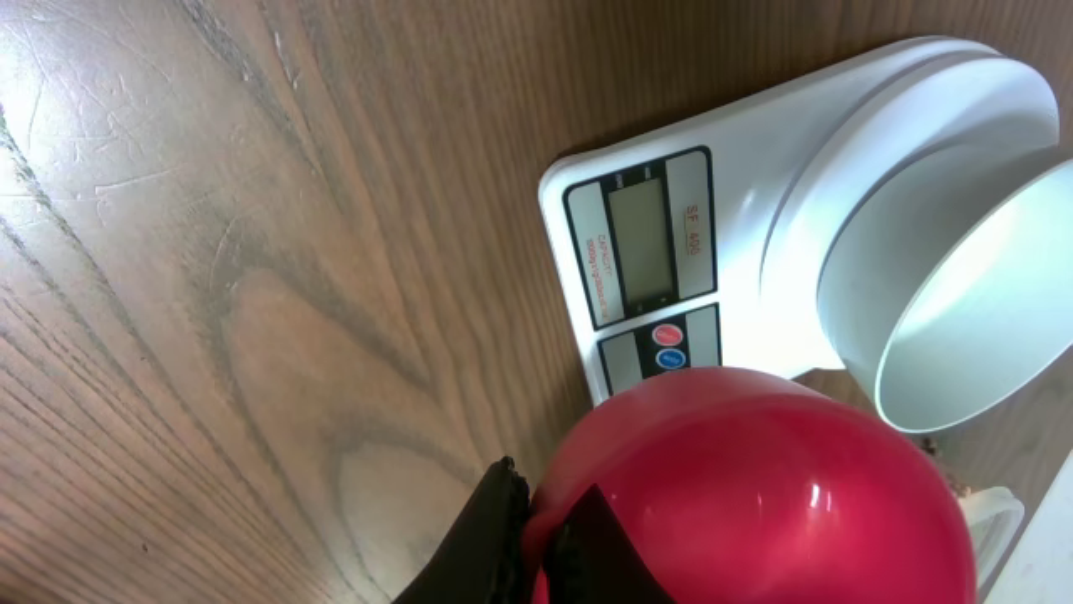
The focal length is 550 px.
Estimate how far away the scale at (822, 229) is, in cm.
20.6
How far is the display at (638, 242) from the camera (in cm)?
22.4
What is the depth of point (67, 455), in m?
0.199
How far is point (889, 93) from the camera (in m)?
0.198
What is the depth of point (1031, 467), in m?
0.541
